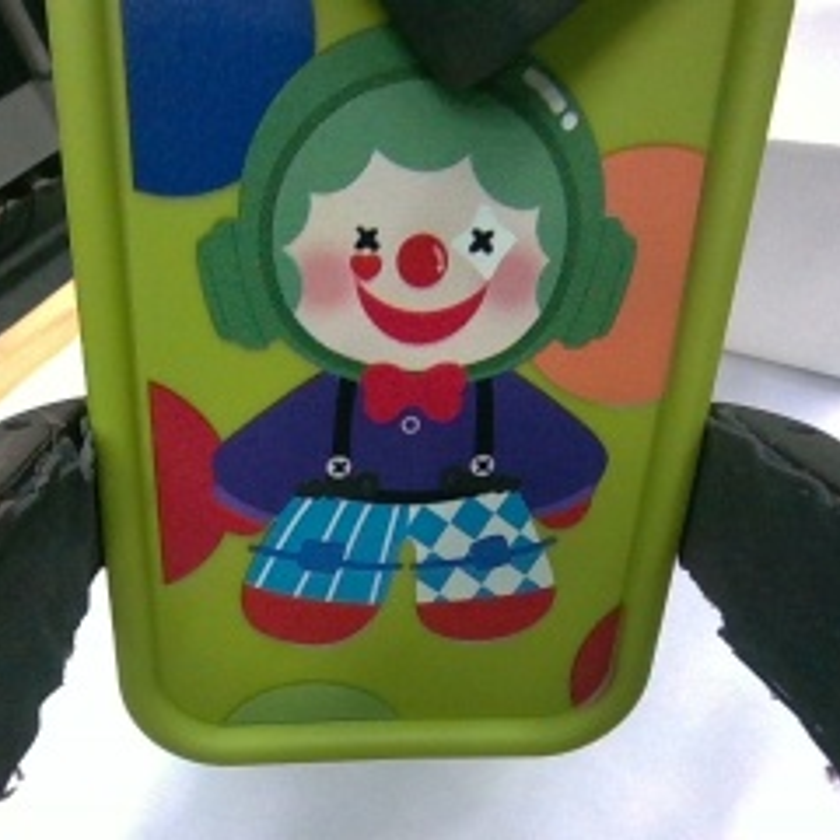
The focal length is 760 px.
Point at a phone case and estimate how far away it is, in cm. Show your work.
Location: (404, 271)
Opposite edges: (89, 381), (712, 381)
Size in the image = 712 − 89 = 623 px
Real size ≈ 7.1 cm
Depth = focal length × real size / size in the image = 760 × 7.1 / 623 = 8.7 cm
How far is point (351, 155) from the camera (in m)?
0.077
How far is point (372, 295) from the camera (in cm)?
8.3
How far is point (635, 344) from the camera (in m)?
0.086
